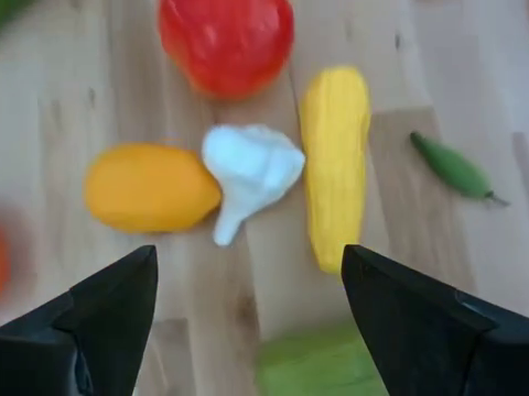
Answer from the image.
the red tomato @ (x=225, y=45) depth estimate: 18.9 centimetres.
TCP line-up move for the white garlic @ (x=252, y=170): 0.8 centimetres to the right / 0.8 centimetres up.
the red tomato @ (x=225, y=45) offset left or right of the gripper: 0.6 centimetres to the left.
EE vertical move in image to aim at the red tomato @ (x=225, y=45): Up.
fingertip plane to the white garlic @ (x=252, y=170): 8.1 centimetres.
